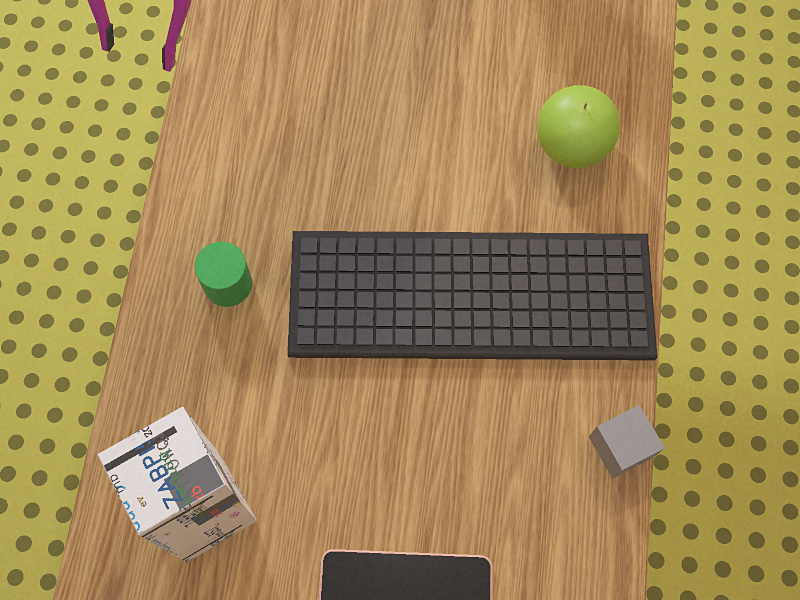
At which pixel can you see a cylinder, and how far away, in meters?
(223, 274), 1.019 meters

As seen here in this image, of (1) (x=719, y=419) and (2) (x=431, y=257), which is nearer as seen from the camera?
(2) (x=431, y=257)

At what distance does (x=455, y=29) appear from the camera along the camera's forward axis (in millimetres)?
1171

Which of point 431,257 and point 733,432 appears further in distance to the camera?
point 733,432

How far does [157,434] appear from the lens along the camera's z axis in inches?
32.16

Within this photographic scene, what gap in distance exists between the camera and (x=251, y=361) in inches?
41.12

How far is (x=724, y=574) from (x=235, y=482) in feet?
3.92

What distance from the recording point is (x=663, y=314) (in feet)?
6.73

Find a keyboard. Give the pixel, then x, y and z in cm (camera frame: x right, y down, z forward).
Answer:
[471, 296], at (7.0, -0.3, 105.3)

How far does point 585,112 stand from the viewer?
3.448 feet

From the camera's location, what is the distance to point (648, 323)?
104.5 centimetres

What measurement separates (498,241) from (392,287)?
117 millimetres

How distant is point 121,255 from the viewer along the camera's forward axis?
6.842 ft

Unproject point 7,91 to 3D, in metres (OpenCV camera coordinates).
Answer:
(-0.808, -0.429, 2.204)

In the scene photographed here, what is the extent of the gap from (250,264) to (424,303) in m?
0.18

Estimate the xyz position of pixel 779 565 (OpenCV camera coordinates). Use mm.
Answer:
(673, 471, 1897)

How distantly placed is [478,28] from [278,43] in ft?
0.72

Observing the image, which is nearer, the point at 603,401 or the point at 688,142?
the point at 603,401

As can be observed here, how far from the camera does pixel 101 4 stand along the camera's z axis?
84.1cm
